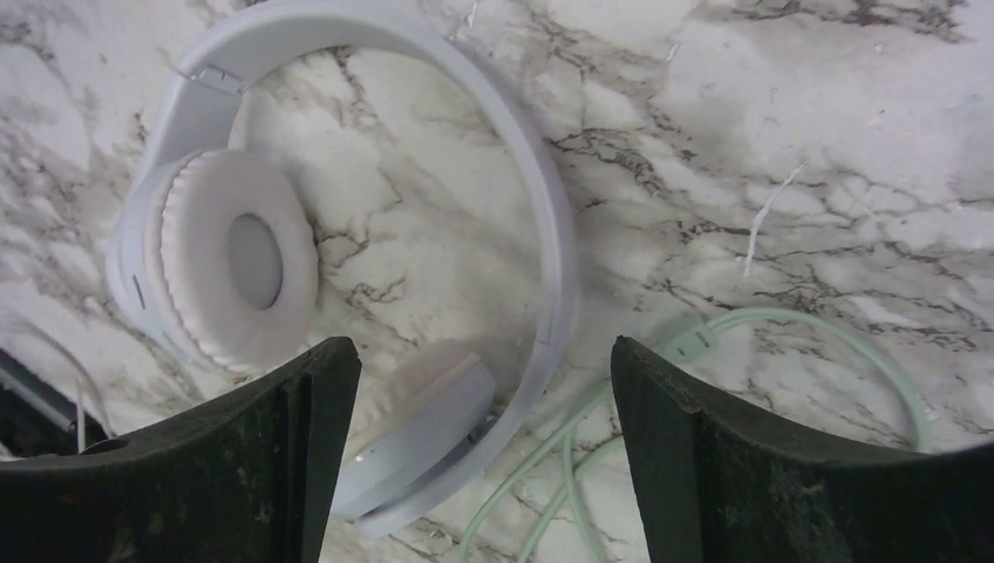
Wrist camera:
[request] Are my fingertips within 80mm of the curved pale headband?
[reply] no
